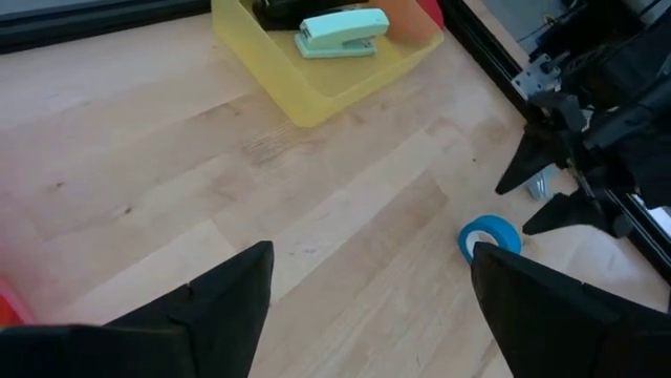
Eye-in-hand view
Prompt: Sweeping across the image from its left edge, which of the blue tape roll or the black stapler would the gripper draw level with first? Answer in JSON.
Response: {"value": "the black stapler"}

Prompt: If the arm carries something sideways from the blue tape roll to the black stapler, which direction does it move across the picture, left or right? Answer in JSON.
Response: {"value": "left"}

